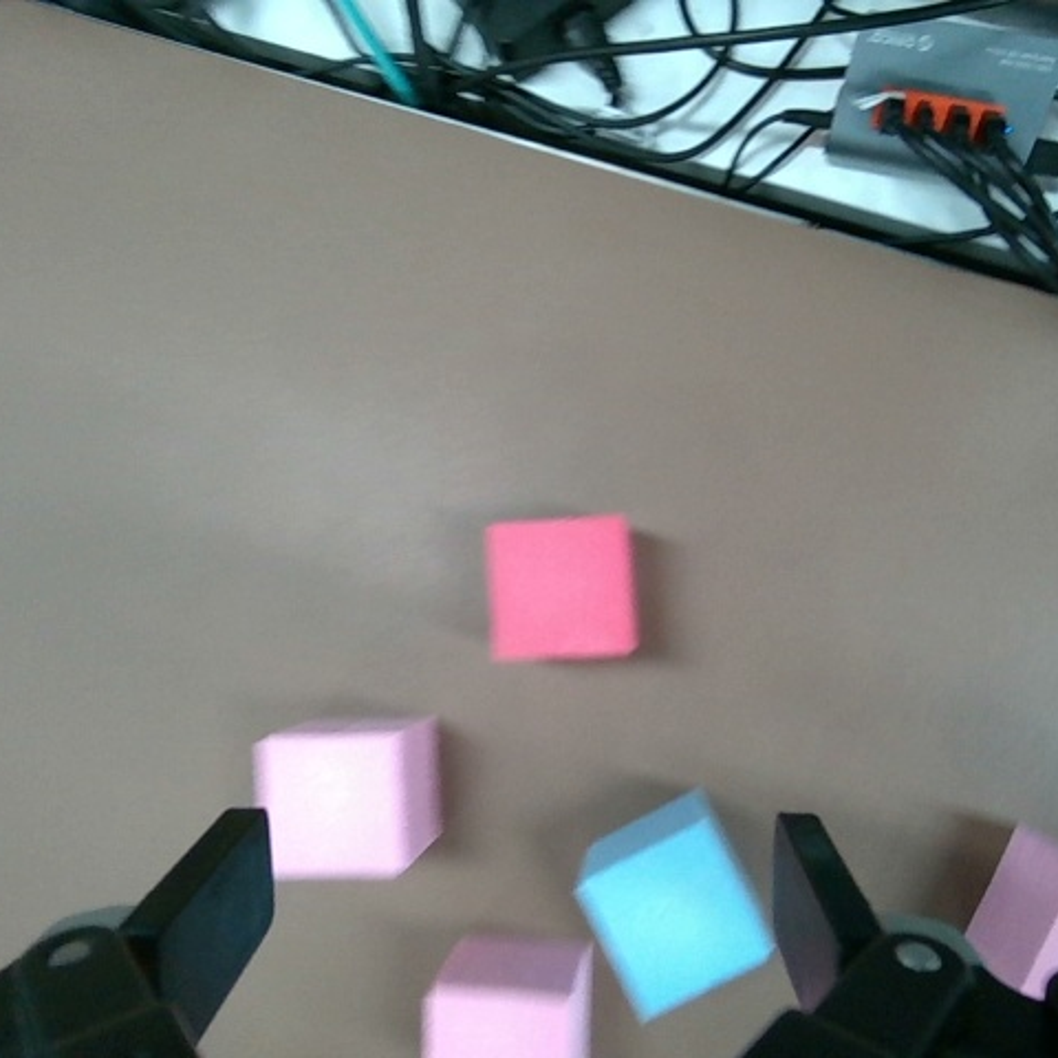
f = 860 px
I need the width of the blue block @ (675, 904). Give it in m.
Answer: Probably around 0.066 m.
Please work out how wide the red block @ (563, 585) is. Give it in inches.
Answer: Approximately 2.5 in.
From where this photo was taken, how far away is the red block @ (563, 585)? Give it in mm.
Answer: It's 367 mm away.
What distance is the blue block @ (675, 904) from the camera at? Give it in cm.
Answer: About 35.3 cm.
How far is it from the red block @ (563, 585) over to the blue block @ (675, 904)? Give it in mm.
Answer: The distance is about 141 mm.
